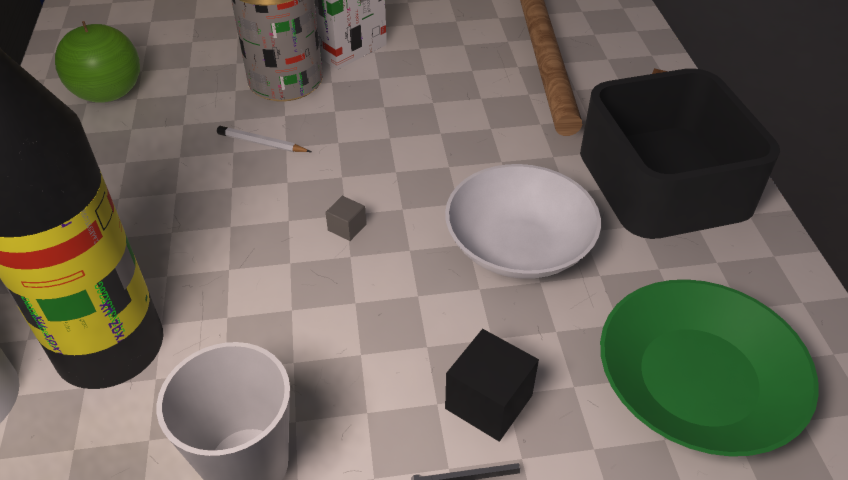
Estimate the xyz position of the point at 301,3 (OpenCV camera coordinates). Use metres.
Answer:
(-0.108, -0.209, 0.693)

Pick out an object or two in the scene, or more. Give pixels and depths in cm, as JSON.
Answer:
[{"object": "cup", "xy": [229, 412], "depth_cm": 49.5}, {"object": "pencil", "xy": [260, 139], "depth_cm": 70.8}]

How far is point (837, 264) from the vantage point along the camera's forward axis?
1439mm

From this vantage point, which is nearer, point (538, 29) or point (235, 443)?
point (235, 443)

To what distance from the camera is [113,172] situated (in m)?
0.688

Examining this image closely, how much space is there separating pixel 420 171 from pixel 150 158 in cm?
24.2

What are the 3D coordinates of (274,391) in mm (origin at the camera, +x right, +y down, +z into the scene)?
(-90, 91, 472)

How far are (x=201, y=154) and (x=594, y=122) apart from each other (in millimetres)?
347

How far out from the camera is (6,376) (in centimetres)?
51.7

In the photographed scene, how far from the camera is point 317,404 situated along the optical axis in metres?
0.527

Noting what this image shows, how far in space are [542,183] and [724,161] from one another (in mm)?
169

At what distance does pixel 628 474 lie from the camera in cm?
49.2

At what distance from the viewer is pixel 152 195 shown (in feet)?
2.189

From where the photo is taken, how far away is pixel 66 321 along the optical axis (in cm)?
48.1

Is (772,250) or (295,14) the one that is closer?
(772,250)

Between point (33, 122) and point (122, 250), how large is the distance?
110mm

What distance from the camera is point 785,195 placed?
1.566 metres

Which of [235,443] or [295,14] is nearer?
[235,443]
